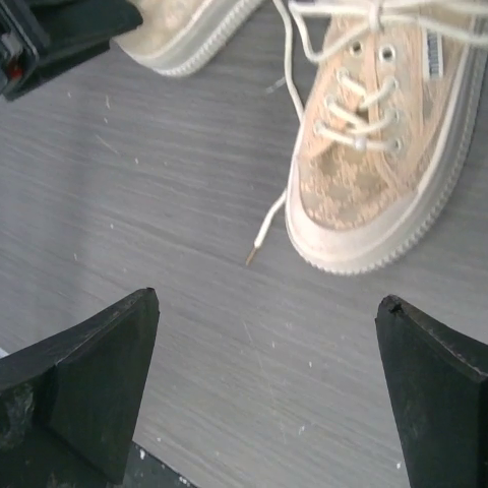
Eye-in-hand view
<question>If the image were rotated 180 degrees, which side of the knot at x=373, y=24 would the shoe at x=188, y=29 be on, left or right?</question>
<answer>right</answer>
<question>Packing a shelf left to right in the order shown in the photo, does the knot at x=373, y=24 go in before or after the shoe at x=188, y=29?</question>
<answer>after</answer>
